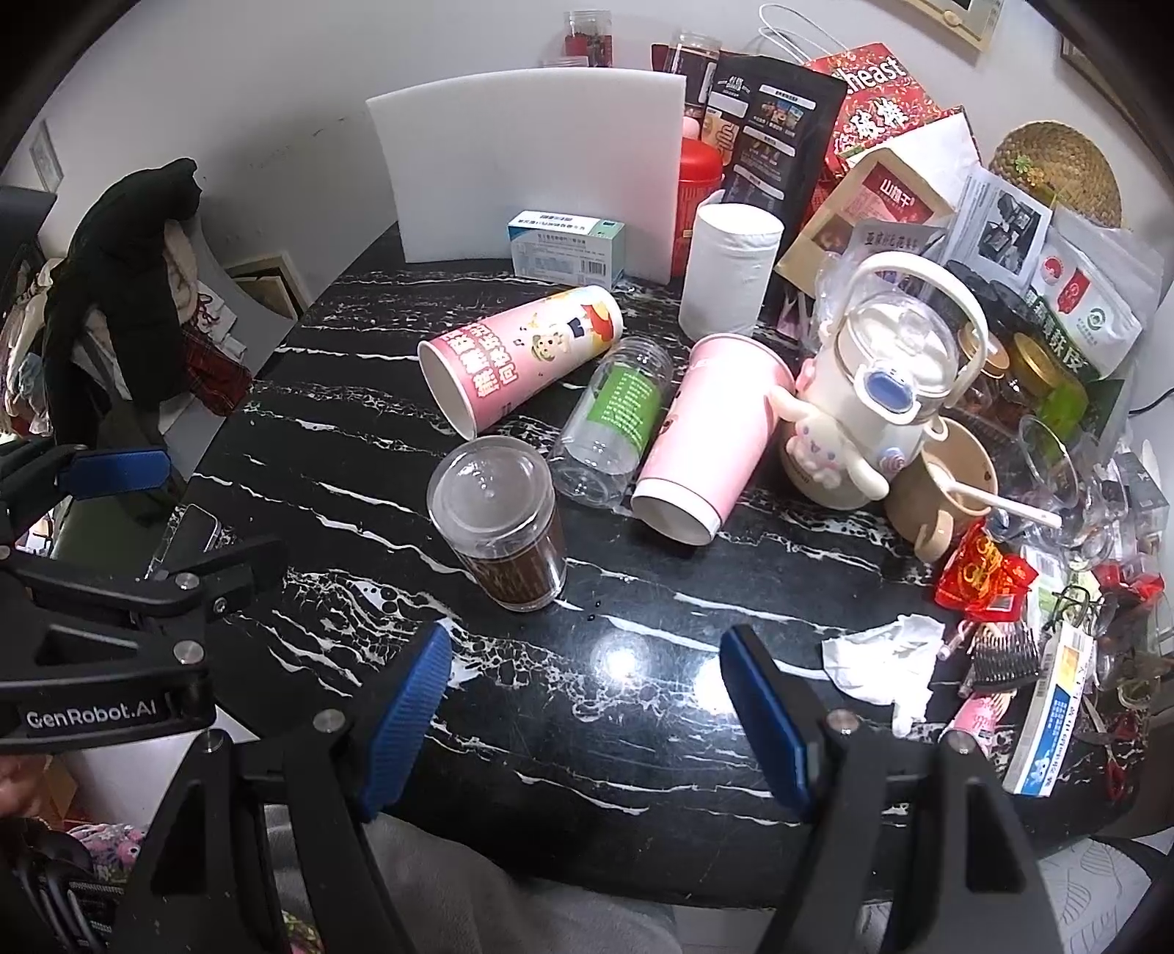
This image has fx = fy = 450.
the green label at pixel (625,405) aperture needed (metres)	0.044
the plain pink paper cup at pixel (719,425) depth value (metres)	0.280
